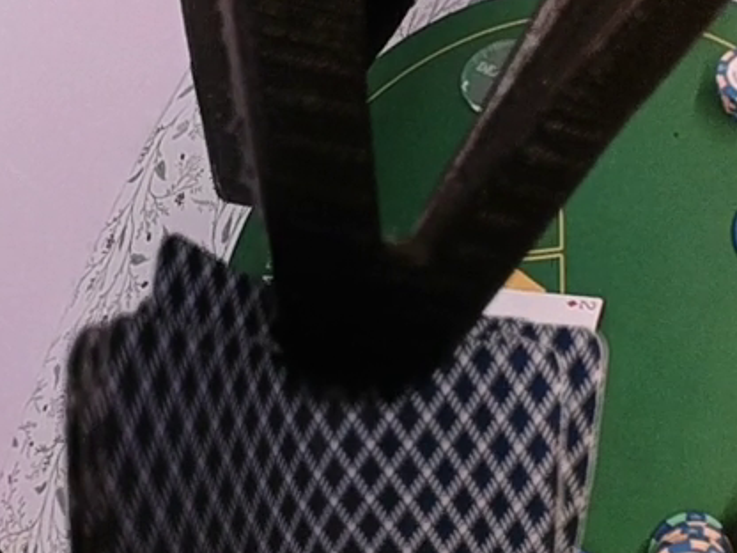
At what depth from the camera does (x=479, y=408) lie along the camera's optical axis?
5.4cm

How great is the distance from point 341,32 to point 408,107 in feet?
1.323

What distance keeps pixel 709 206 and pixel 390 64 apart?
270 mm

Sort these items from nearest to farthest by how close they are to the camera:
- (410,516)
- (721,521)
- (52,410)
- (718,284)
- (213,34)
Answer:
(410,516)
(213,34)
(721,521)
(718,284)
(52,410)

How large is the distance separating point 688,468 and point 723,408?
3.4 centimetres

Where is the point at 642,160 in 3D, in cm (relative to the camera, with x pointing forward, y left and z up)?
(31.9, -15.8, 6.6)

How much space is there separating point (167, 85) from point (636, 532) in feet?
2.027

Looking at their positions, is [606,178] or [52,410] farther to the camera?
[52,410]

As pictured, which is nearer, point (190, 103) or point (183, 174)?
point (183, 174)

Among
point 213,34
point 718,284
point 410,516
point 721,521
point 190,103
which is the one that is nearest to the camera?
point 410,516

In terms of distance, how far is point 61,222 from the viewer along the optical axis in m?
0.579

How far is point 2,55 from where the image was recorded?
0.481 m

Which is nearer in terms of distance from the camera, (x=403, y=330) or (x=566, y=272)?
(x=403, y=330)

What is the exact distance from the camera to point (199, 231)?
51.4cm

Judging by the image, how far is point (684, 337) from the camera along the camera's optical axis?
0.275m

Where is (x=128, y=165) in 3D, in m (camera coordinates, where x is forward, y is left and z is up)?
(0.622, 0.264, 0.121)

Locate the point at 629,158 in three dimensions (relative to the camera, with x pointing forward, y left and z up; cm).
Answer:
(32.4, -15.2, 6.8)

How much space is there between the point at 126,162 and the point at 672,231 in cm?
54.6

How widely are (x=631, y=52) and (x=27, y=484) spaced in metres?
0.667

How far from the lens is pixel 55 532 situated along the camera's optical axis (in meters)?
0.490

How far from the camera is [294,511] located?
52 millimetres

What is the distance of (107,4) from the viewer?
21.50 inches

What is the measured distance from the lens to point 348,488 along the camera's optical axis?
5.2cm
